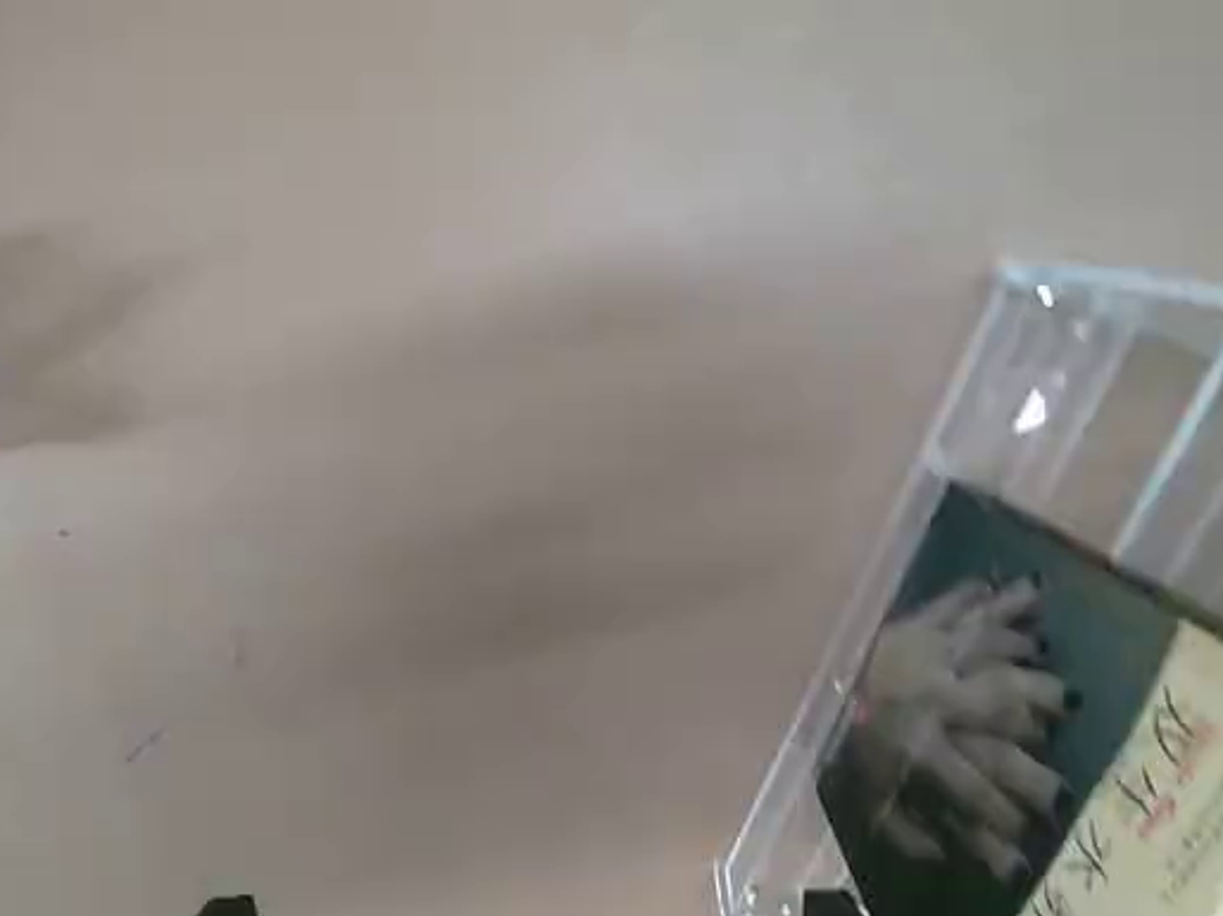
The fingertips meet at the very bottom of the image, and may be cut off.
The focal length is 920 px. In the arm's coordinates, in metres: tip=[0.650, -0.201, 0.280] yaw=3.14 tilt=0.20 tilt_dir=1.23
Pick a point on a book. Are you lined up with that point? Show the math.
Book: pixel (1198, 760)
Going straight down, the gripper lands at: (615, 512)
Error right in the picture ≈ 0.159 m
Error up in the picture ≈ -0.019 m
Picture right, in the arm's axes = (cos(yaw), sin(yaw)) = (cos(3.14), sin(3.14)) = (-1.000, 0.002)
Picture up, in the arm's axes = (-sin(yaw), cos(yaw)) = (-0.002, -1.000)
Move = error right × picture right + error up × picture up = 0.159 × (-1.000, 0.002) + (-0.019) × (-0.002, -1.000) = (-0.159, 0.019) m
Target = tip + move = (0.650, -0.201) + (-0.159, 0.019) = (0.491, -0.182) m
Distance to move = √((-0.159)² + 0.019²) = 0.160 m
Lined up (within 0.02 m)? 0.160 ≥ 0.02, so no
